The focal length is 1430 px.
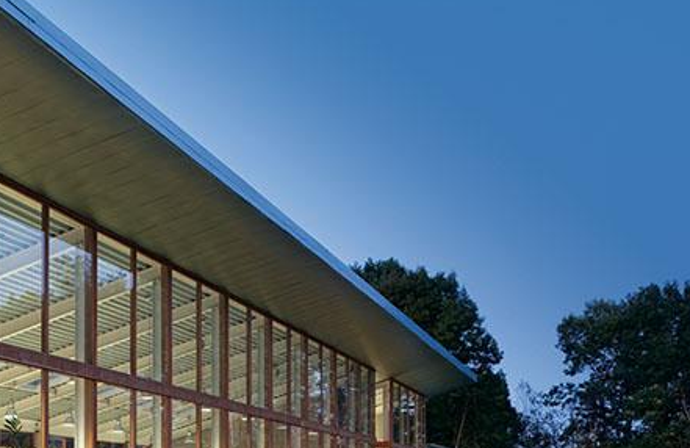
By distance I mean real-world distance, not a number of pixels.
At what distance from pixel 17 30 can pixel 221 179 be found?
5.80 m

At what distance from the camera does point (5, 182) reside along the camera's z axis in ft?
52.2

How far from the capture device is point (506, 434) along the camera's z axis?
2114 inches

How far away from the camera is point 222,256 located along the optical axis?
2118 cm

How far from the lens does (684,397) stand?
2025 inches

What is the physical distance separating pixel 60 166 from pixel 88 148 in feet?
1.71

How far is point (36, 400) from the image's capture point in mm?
16188

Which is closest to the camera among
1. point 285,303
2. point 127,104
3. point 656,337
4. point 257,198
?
point 127,104

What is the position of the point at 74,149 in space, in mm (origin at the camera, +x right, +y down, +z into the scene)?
(-2931, -810, 15323)

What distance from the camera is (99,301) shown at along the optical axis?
60.4 feet

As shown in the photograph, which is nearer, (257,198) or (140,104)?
(140,104)

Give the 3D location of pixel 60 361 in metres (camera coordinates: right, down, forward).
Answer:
(-3.38, 1.63, 16.78)

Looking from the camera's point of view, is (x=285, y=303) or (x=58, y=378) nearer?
(x=58, y=378)

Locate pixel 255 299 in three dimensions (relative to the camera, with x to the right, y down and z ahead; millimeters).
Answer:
(-1533, 1303, 24559)

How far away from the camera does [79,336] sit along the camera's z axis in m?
17.5

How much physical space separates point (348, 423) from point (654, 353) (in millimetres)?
27015

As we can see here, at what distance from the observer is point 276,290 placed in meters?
24.1

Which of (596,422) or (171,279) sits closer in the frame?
(171,279)

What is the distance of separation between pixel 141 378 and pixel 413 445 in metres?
20.1

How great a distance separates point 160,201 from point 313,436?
11.3 m

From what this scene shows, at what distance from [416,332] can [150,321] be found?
37.1 feet

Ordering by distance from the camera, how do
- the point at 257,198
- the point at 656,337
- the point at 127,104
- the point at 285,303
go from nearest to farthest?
1. the point at 127,104
2. the point at 257,198
3. the point at 285,303
4. the point at 656,337

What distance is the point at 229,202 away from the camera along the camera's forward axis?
18.7 metres
